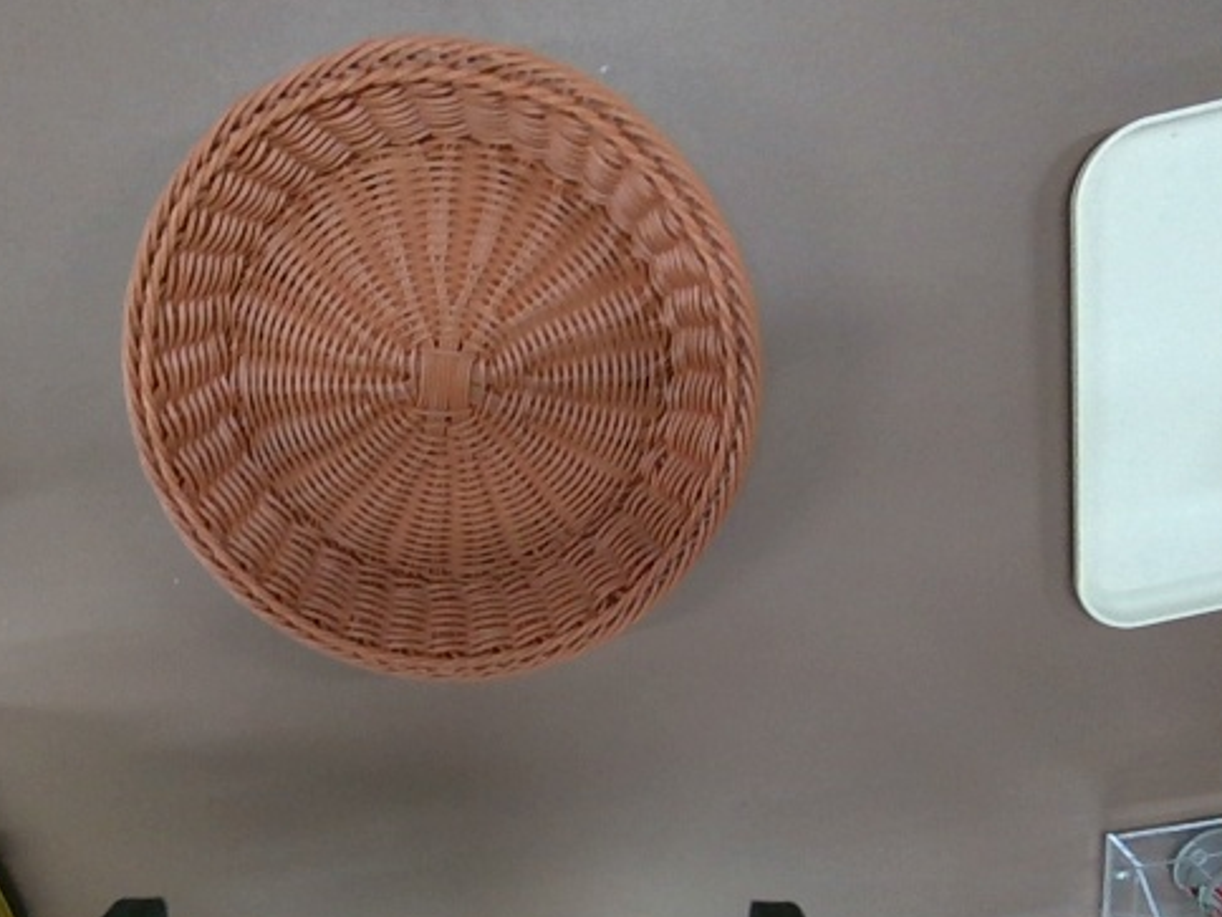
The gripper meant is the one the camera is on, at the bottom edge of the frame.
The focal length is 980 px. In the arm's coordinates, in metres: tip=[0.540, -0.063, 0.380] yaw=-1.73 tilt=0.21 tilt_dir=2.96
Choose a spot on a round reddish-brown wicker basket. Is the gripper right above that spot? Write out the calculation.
Round reddish-brown wicker basket: pixel (440, 329)
Where the gripper would land: (513, 445)
Error right in the image ≈ -0.035 m
Error up in the image ≈ 0.058 m
Image right, in the arm's axes = (cos(yaw), sin(yaw)) = (cos(-1.73), sin(-1.73)) = (-0.159, -0.987)
Image up, in the arm's axes = (-sin(yaw), cos(yaw)) = (0.987, -0.159)
Move = error right * image right + error up * image up = -0.035 * (-0.159, -0.987) + 0.058 * (0.987, -0.159) = (0.063, 0.025) m
Target = tip + move = (0.540, -0.063) + (0.063, 0.025) = (0.603, -0.038) m
Distance to move = sqrt(0.063^2 + 0.025^2) = 0.068 m
Lined up (within 0.02 m)? 0.068 >= 0.02, so no
